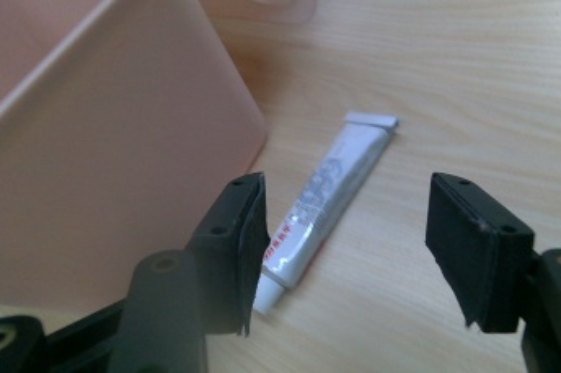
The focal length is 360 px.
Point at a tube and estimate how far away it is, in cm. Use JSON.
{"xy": [323, 202], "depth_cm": 19.0}
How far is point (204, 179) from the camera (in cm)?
20.1
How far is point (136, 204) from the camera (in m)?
0.165
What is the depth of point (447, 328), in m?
0.164
